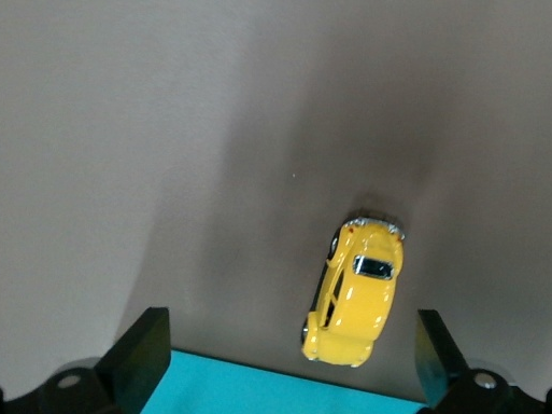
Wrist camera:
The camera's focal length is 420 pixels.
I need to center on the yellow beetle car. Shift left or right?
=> Right
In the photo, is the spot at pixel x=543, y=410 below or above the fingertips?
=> Below
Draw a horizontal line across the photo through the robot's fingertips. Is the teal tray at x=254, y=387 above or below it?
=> Below
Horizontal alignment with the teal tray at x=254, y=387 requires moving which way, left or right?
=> Left
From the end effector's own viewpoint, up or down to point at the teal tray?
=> Down
